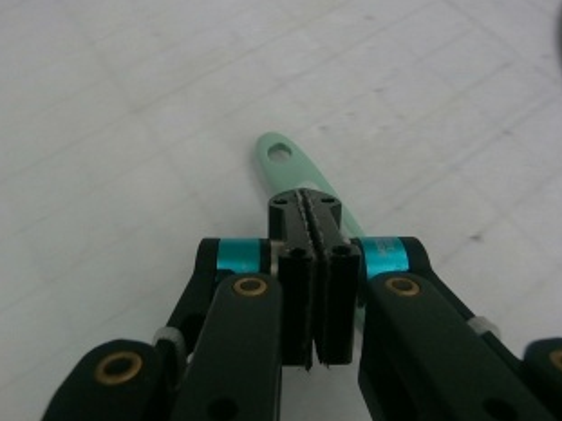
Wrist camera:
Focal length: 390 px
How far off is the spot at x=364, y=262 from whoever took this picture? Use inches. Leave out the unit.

3.0

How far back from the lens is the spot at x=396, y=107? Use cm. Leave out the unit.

13.5

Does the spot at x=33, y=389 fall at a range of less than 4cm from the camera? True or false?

False.

